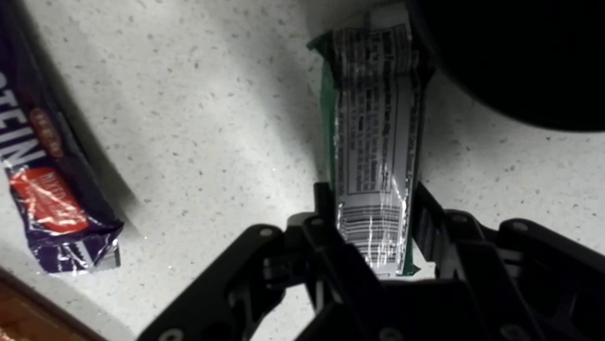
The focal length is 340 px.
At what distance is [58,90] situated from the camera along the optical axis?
0.160 m

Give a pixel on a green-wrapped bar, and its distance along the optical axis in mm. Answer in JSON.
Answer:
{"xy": [372, 118], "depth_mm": 135}

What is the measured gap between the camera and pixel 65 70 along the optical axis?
0.513ft

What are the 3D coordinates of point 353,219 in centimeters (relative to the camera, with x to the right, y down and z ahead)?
(2.1, 2.3, 15.0)

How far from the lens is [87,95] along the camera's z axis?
161mm

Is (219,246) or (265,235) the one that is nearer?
(265,235)

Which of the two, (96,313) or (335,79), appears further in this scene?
(96,313)

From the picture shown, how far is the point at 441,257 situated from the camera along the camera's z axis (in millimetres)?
123

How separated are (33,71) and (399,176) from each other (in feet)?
0.528

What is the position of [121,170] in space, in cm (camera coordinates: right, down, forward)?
(-9.5, 0.2, 17.8)

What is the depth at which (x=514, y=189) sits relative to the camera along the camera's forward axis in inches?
7.09

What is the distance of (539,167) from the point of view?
0.174 metres

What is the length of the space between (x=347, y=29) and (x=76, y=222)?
150mm

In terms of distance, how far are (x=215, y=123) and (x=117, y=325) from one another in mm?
161

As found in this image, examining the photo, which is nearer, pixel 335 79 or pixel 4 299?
pixel 335 79

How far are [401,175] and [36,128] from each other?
0.505 ft

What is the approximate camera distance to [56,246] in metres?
0.168

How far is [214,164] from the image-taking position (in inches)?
6.91
